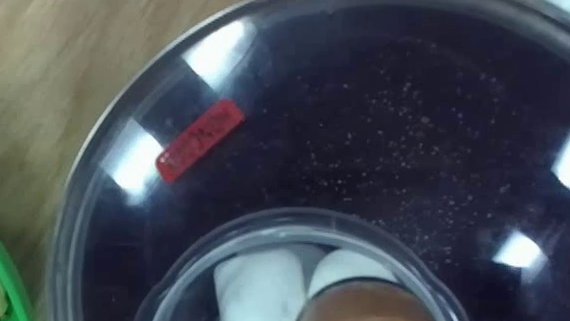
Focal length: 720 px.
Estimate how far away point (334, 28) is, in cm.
15.8
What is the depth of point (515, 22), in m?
0.149
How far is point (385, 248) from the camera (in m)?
0.175
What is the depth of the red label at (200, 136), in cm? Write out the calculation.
Actual span ≈ 2.5 cm
Opposite edges: (159, 173), (236, 105)
Span in pixels = √((236 - 159)² + (173 - 105)²) = 103 px
Depth = focal length · actual span / span in pixels = 720 · 2.5 / 103 = 17.5 cm
